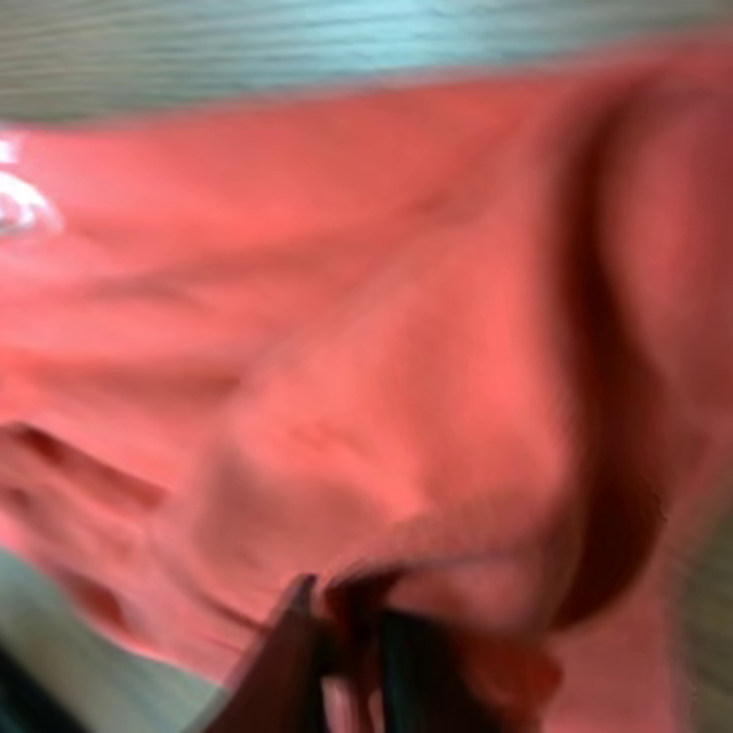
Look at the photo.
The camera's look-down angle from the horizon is 46°.
